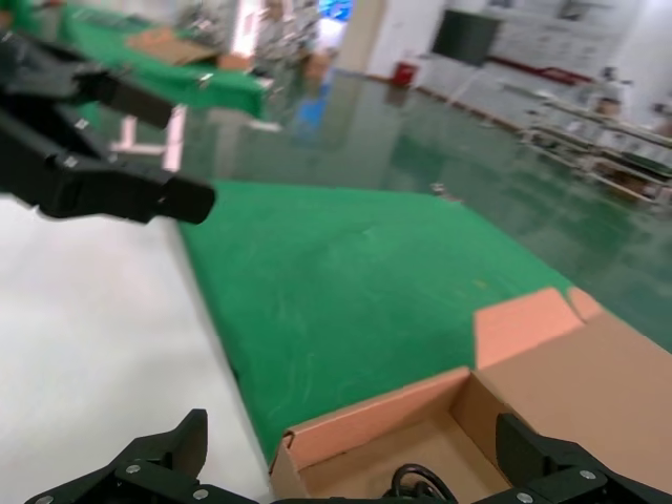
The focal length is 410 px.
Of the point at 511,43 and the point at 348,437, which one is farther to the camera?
the point at 511,43

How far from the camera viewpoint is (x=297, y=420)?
329 mm

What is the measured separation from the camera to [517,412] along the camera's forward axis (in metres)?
0.321

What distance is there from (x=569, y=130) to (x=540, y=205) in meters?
2.279

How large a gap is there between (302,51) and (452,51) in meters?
2.574

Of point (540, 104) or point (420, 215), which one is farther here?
point (540, 104)

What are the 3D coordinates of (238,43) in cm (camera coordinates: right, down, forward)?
(-28.1, -59.8, 115.7)

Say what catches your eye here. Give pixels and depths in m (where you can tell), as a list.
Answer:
- box wall [369,415]: 0.295 m
- cord [420,485]

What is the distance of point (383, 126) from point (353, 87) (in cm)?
146.7

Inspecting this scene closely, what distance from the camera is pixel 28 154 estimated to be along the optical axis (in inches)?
6.07

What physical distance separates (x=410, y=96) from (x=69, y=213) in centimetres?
683.1

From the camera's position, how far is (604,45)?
5.192 metres

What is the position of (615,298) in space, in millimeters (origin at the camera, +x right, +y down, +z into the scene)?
(1690, 270, 2480)

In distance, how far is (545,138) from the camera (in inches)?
219.72

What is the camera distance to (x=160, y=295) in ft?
1.356

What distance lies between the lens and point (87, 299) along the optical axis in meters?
0.379

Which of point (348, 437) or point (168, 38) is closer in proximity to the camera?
point (348, 437)

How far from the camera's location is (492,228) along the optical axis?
2.647 feet
